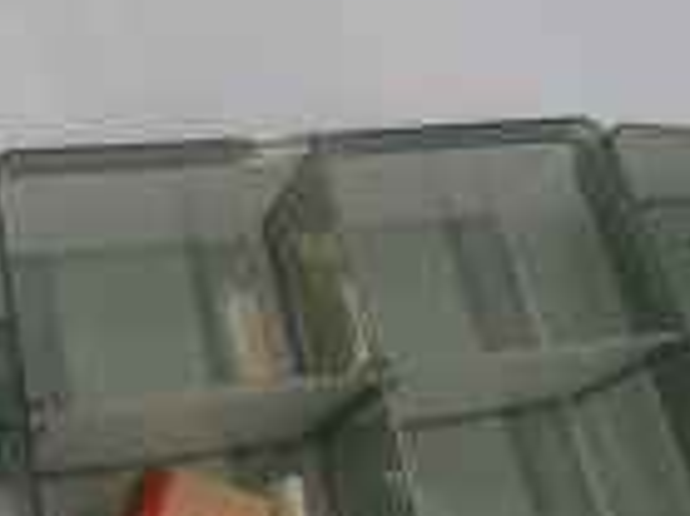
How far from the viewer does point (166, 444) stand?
20.3cm

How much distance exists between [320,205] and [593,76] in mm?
123

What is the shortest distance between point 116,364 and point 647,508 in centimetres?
11.9

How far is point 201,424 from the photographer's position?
0.197 m

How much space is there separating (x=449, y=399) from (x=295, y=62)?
96 millimetres

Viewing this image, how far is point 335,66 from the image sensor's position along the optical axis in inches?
10.82

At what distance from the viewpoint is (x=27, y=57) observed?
24.3 centimetres

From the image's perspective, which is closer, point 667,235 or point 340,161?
point 340,161

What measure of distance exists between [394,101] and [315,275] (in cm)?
7.6

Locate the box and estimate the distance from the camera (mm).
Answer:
(498, 419), 248 mm

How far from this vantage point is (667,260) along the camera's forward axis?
0.258 metres

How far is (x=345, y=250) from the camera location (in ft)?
0.669

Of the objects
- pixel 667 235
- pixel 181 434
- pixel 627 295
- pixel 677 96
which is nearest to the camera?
pixel 181 434

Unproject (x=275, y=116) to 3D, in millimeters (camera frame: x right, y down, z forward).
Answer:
(-18, -35, 263)

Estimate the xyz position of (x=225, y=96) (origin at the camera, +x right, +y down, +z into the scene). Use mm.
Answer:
(-29, -39, 259)

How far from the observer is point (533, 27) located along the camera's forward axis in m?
0.304

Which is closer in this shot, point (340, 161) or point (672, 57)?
point (340, 161)

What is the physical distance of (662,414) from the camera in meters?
0.237
